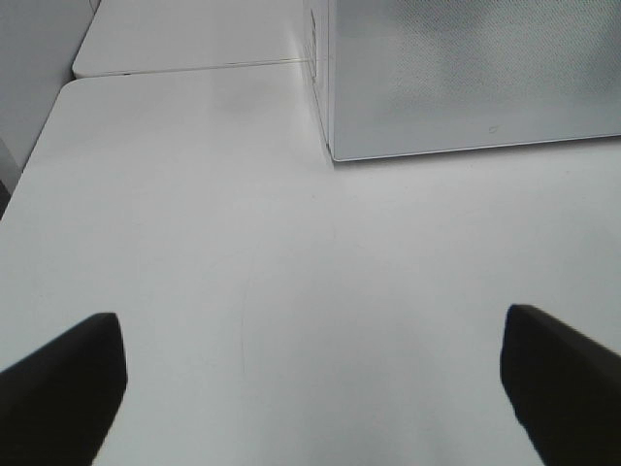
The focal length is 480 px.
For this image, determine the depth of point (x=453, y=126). 51.4 centimeters.
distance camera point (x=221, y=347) 40.1 centimeters.
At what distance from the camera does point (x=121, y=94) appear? 66.7 centimeters.
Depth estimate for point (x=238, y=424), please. 35.8 centimeters.
